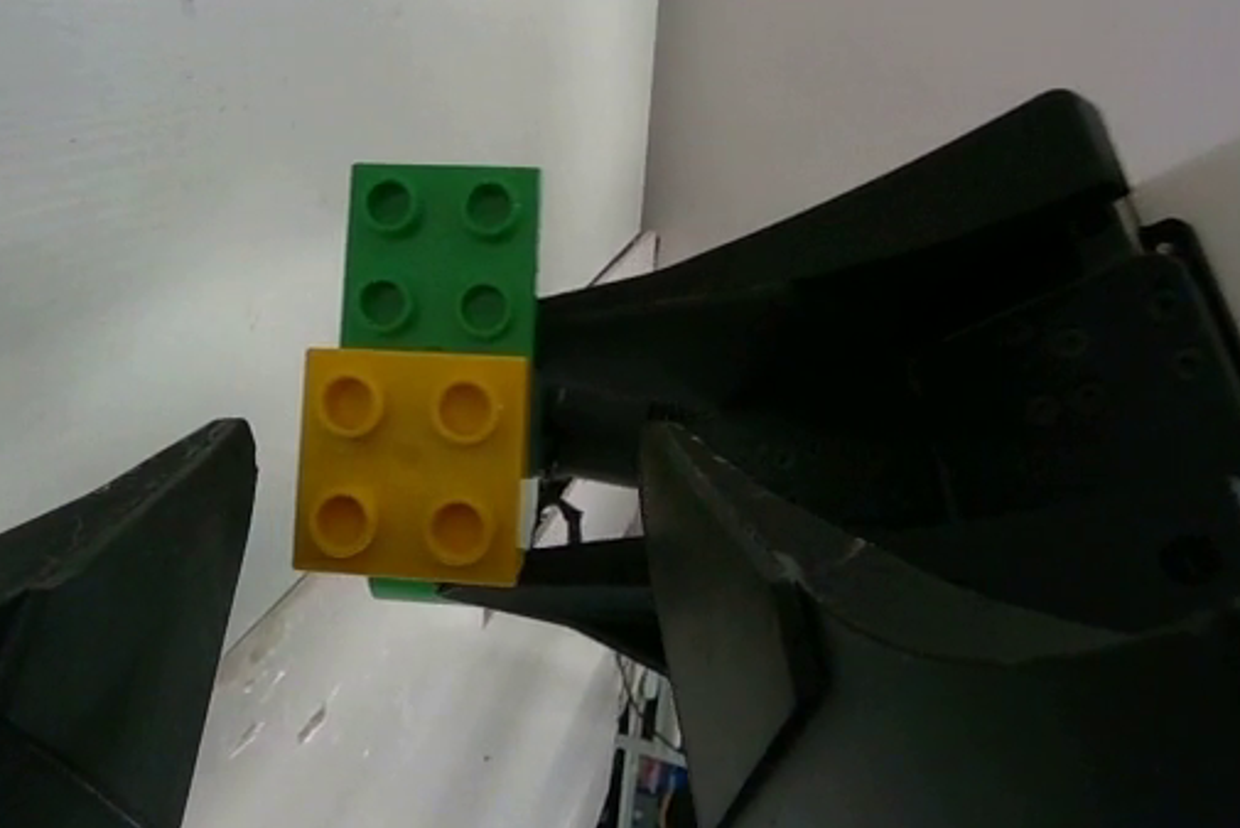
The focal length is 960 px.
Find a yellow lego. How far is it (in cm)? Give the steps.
Pixel: (411, 433)
Edge pixels: (406, 579), (418, 351)
Span in pixels = √((418 − 406)² + (579 − 351)²) = 228 px
Actual span ≈ 3.1 cm
Depth = focal length × actual span ÷ span in pixels = 960 × 3.1 ÷ 228 = 13.1 cm
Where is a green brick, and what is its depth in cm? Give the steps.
Pixel: (445, 237)
Edge pixels: (347, 256), (536, 263)
Span in pixels = √((536 − 347)² + (263 − 256)²) = 189 px
Actual span ≈ 3.0 cm
Depth = focal length × actual span ÷ span in pixels = 960 × 3.0 ÷ 189 = 15.2 cm
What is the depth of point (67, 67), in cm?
18.9
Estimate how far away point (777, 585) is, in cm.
8.5
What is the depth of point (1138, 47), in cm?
65.0
